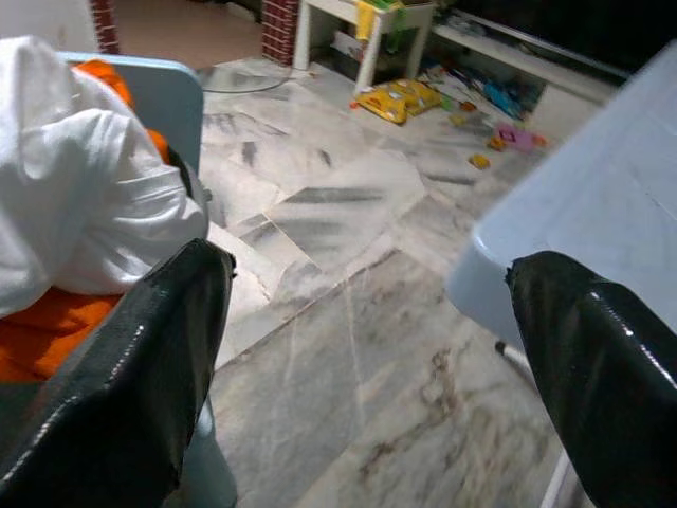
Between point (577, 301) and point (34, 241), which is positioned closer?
point (577, 301)

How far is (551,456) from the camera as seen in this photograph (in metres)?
0.999

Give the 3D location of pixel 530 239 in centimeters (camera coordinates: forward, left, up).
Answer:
(24.1, -10.9, 0.7)

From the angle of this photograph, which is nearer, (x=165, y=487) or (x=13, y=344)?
(x=165, y=487)

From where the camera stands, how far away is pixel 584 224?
0.852 ft

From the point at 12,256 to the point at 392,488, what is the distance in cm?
84.7

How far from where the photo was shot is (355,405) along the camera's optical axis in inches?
39.30

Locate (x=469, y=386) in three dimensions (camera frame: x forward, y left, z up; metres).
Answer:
(1.090, -0.335, -0.343)

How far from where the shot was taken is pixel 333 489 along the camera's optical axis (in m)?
0.866

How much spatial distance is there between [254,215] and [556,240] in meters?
1.209

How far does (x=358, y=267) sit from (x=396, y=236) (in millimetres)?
212

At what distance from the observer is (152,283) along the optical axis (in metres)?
0.073

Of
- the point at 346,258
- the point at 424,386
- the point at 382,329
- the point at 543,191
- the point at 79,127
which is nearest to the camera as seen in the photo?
the point at 543,191

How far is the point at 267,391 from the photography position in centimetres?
98.2

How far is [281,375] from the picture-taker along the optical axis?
3.332 feet

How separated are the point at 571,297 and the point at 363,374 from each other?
1.026 m

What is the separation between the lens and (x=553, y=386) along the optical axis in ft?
0.270

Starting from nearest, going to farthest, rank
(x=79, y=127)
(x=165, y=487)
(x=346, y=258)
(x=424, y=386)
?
1. (x=165, y=487)
2. (x=79, y=127)
3. (x=424, y=386)
4. (x=346, y=258)

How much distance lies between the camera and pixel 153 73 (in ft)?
1.798

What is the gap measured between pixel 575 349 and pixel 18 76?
38.1 centimetres

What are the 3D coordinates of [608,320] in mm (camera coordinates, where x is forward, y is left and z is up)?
(68, -43, -11)

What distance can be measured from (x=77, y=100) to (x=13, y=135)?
8.0 cm

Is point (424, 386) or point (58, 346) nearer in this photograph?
point (58, 346)
